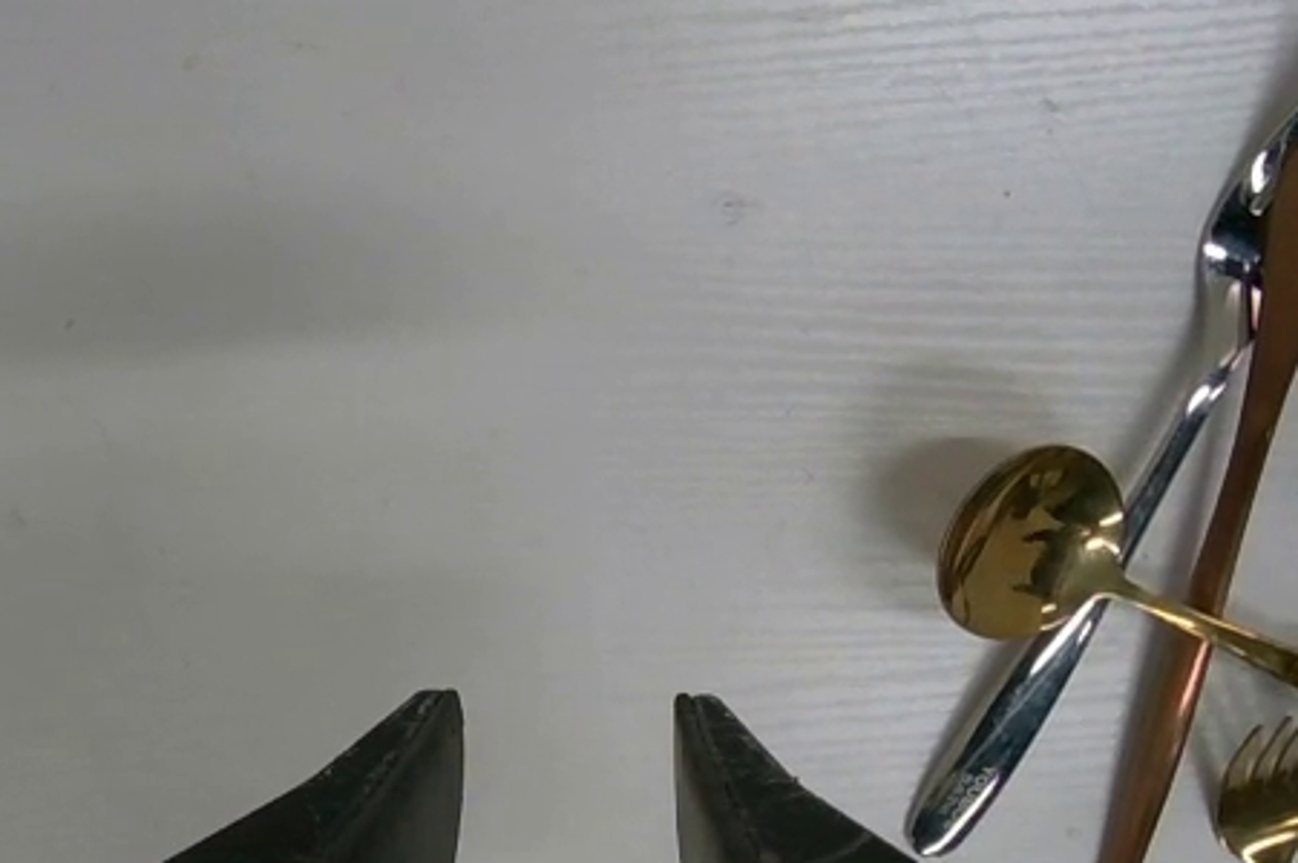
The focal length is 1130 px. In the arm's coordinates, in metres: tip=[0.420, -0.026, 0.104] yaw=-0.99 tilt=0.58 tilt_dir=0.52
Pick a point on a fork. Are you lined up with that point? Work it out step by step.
Fork: at (1270, 781)
Where the gripper would land: (560, 544)
Error right in the picture ≈ 0.161 m
Error up in the picture ≈ -0.059 m
Picture right, in the arm's axes = (cos(yaw), sin(yaw)) = (cos(-0.99), sin(-0.99)) = (0.549, -0.836)
Picture up, in the arm's axes = (-sin(yaw), cos(yaw)) = (0.836, 0.549)
Move = error right × picture right + error up × picture up = 0.161 × (0.549, -0.836) + (-0.059) × (0.836, 0.549) = (0.039, -0.167) m
New position = tip + move = (0.420, -0.026) + (0.039, -0.167) = (0.459, -0.193) m
Distance to move = √(0.039² + (-0.167)²) = 0.171 m
Lined up (within 0.02 m)? 0.171 ≥ 0.02, so no
